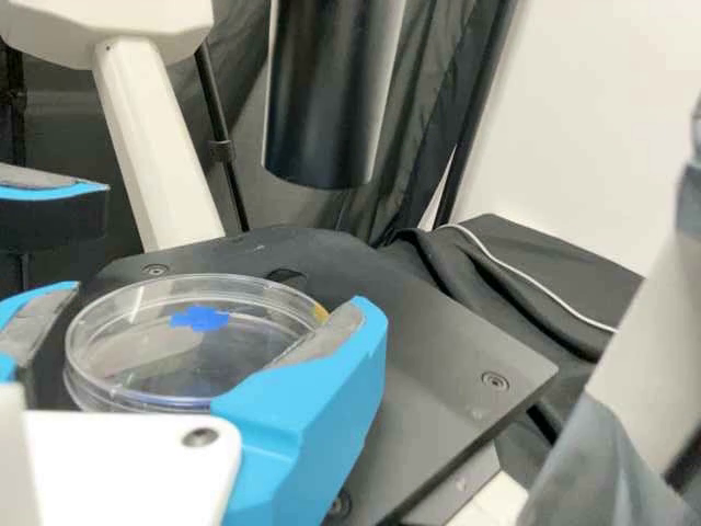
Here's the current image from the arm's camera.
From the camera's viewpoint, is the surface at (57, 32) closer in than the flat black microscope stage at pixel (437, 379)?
No.
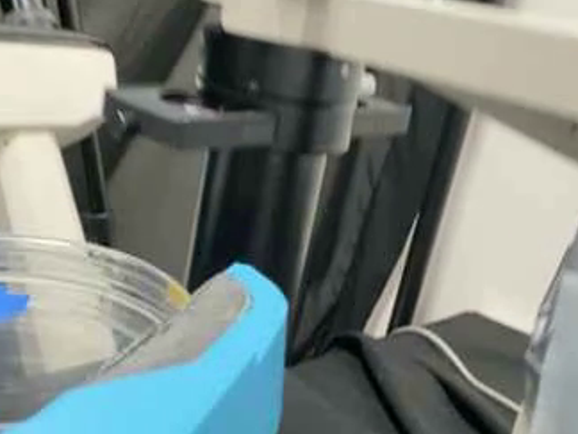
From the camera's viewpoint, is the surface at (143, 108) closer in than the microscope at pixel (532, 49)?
No.
